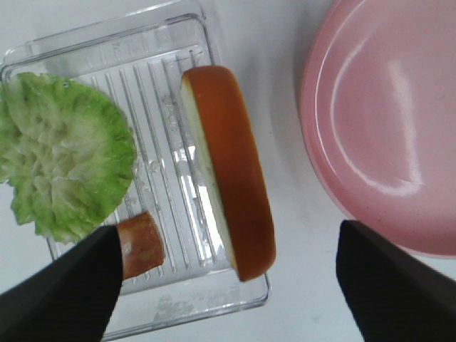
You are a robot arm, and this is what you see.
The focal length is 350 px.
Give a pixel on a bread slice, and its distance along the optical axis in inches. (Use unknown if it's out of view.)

x=231, y=193, 5.0 inches

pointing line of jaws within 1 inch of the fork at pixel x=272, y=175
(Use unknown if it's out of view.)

unknown

